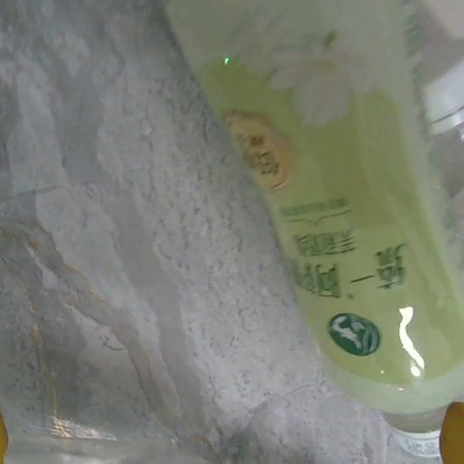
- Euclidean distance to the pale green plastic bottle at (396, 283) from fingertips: 7.2 centimetres
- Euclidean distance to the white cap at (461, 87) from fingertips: 12.6 centimetres
